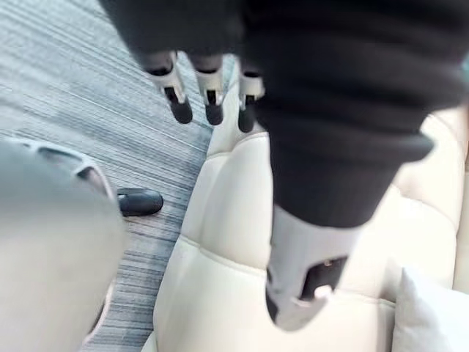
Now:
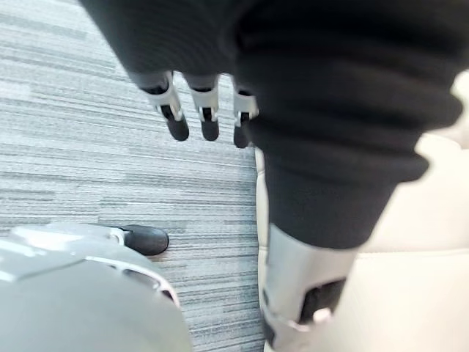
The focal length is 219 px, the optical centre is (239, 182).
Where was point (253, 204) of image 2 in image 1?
[192, 189]
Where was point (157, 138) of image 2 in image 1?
[105, 84]
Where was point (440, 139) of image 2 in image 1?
hidden
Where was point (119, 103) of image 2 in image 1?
[74, 32]
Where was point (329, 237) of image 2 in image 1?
on the gripper
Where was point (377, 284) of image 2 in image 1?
[248, 293]
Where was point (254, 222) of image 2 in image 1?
[186, 208]
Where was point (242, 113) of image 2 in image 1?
moved
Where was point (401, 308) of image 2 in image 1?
[264, 328]
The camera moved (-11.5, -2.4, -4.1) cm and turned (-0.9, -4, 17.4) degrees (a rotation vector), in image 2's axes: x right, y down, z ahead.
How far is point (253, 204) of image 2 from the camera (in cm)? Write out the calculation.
In image 1: (192, 189)
Lens distortion: small
With the camera's turn undone = (192, 189) rotated by (0.9, 4, -17.4) degrees = (211, 197)
Parallax in x = 211 − 253 = -42 px
Pixels from centre = 211 − 239 = -28 px
Depth = (focal length × move right − pixels from centre × move ahead) ÷ parallax = (219 × (-11.5) − (-28) × (-4.1)) ÷ (-42) = (-2518.5 − 114.8) ÷ (-42) = -2633.3 ÷ (-42) = 62.7 cm
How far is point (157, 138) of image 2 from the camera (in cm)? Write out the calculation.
In image 1: (105, 84)
Lens distortion: small
With the camera's turn undone = (105, 84) rotated by (0.9, 4, -17.4) degrees = (102, 125)
Parallax in x = 102 − 157 = -55 px
Pixels from centre = 102 − 239 = -137 px
Depth = (focal length × move right − pixels from centre × move ahead) ÷ parallax = (219 × (-11.5) − (-137) × (-4.1)) ÷ (-55) = (-2518.5 − 561.7) ÷ (-55) = -3080.2 ÷ (-55) = 56.0 cm
